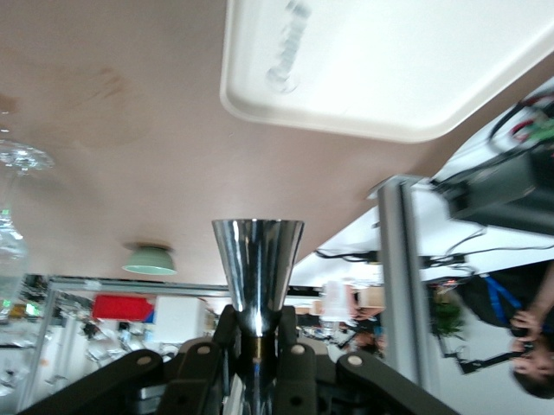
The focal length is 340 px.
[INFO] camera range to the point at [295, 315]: 150 millimetres
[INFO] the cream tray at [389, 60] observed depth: 256 millimetres
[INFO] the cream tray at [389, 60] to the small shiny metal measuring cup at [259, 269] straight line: 208 millimetres
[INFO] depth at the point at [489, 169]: 411 millimetres
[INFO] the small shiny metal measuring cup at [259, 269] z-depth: 133 millimetres
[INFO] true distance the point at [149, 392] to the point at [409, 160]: 376 millimetres
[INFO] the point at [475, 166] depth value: 422 millimetres
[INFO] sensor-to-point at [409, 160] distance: 403 millimetres
